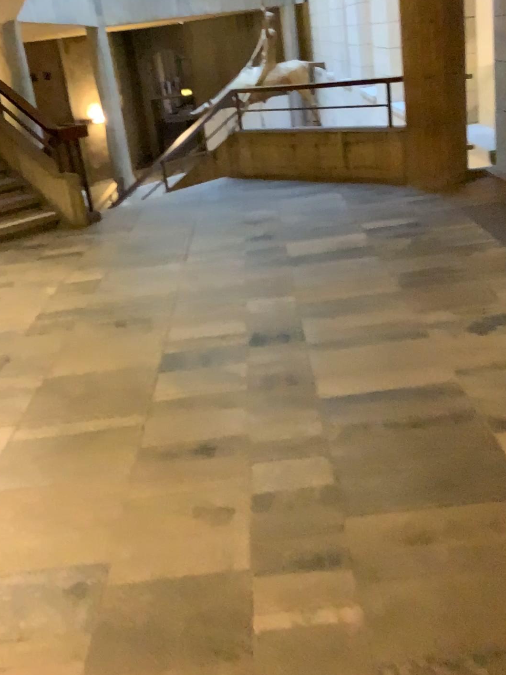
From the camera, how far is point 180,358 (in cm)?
393

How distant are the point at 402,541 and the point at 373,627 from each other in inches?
14.3

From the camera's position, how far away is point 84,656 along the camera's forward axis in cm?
208

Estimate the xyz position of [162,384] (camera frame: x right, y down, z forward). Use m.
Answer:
(-0.44, 0.22, 3.69)

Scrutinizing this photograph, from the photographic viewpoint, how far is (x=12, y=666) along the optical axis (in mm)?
2084

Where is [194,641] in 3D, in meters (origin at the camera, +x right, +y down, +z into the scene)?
(-0.16, 0.82, 2.08)

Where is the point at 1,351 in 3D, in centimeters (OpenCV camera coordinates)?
(-146, 8, 440)

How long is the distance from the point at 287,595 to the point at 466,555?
532mm

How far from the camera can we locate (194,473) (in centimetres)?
289

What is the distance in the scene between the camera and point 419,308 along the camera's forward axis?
13.5 feet

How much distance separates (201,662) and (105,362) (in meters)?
2.26

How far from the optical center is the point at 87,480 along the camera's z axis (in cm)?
295

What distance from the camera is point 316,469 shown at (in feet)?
9.17

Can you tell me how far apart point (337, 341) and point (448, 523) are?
157 centimetres

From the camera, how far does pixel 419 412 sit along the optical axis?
3.08 meters

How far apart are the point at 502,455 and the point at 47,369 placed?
94.7 inches

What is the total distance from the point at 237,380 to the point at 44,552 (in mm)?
1332

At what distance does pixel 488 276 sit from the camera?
4.42 m
